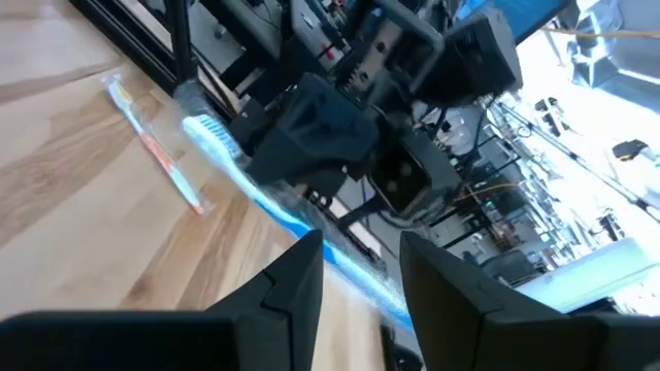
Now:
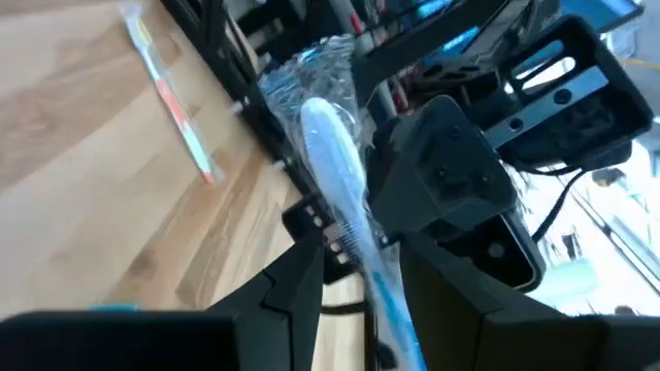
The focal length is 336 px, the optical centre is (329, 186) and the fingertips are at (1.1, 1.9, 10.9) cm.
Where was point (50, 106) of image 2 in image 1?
[48, 166]
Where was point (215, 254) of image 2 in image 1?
[211, 274]
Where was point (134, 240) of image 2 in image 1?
[132, 268]
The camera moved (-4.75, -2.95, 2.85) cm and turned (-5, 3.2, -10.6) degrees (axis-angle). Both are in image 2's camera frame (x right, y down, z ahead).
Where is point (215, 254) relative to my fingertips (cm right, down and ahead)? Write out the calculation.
In image 1: (211, 274)
Lens distortion: small
With the camera's turn undone = (211, 274) rotated by (5, -3.2, 10.6) degrees = (180, 220)
Shift in x = 180 - 215 = -35 px
Pixels from centre = 180 - 329 = -149 px
Depth = (focal length × move right - pixels from centre × move ahead) / shift = (336 × (-4.75) - (-149) × 2.85) / (-35) = (-1596 - (-424.65)) / (-35) = -1171.35 / (-35) = 33.5 cm
Right of the camera ≈ -11.5 cm
Down from the camera ≈ 6.8 cm
From the fingertips = (right, down, depth) - fingertips = (-11.5, 6.8, 33.5) - (1.1, 1.9, 10.9) = (-12.6, 4.9, 22.6) cm
If I closed now, would that point be between the fingertips? no
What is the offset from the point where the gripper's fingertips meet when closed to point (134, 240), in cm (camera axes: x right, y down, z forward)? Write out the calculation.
In image 1: (132, 268)
Lens distortion: small
With the camera's turn undone = (132, 268) rotated by (5, -3.2, 10.6) degrees = (99, 200)
Shift in y = 200 - 240 = -40 px
Pixels from centre = 200 - 186 = 14 px
Depth = (focal length × move down - pixels from centre × move ahead) / shift = (336 × (-2.95) - 14 × 2.85) / (-40) = (-991.2 - 39.9) / (-40) = -1031.1 / (-40) = 25.8 cm
Right of the camera = (x - centre x) × depth / focal length = (134 - 329) × 25.8 / 336 = -15.0 cm
Down from the camera = (y - centre y) × depth / focal length = (240 - 186) × 25.8 / 336 = 4.1 cm
From the fingertips = (right, down, depth) - fingertips = (-15.0, 4.1, 25.8) - (1.1, 1.9, 10.9) = (-16.1, 2.2, 14.9) cm
If I closed now, would that point be between the fingertips? no
